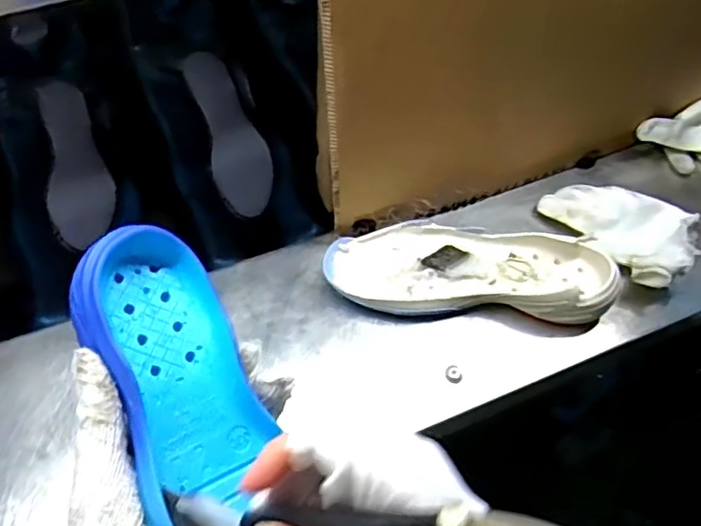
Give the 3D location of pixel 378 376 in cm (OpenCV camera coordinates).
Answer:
(2.7, 10.9, 61.4)

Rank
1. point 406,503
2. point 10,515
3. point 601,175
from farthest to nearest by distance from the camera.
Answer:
point 601,175 → point 10,515 → point 406,503

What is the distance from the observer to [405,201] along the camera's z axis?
69.5cm

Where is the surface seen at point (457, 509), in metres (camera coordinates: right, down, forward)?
(0.040, 0.093, 0.242)

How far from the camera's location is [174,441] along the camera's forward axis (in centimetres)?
34.5

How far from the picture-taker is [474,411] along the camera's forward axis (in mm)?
599

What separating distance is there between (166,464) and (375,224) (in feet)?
1.320

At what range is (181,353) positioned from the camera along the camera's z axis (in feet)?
1.202

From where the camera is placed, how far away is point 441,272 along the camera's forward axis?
2.149ft

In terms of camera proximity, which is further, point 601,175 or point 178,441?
point 601,175

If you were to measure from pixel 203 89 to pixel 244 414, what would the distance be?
21.08 inches

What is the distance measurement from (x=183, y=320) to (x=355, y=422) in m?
0.257

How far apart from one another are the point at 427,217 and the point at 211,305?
37.6cm

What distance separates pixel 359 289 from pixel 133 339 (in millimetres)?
318

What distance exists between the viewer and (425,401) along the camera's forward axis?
59.8cm

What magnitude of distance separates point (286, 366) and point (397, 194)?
22.1 cm

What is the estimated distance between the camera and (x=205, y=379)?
1.205 feet

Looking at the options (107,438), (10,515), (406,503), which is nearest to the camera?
(406,503)

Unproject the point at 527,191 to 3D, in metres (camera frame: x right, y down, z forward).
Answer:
(0.206, -0.083, 0.748)

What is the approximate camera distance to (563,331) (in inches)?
25.62

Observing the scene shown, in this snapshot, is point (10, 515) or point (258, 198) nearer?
point (10, 515)

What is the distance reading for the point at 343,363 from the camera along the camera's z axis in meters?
0.623

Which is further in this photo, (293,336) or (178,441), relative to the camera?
(293,336)
